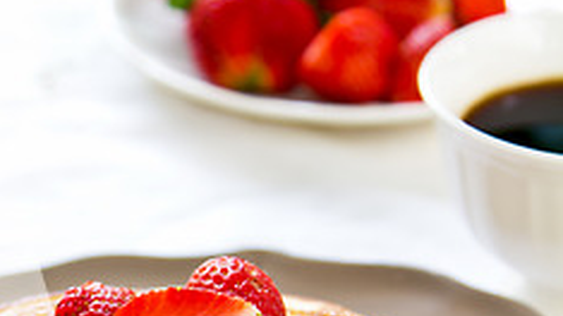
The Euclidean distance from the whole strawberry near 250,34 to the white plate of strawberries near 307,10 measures 0.029m.
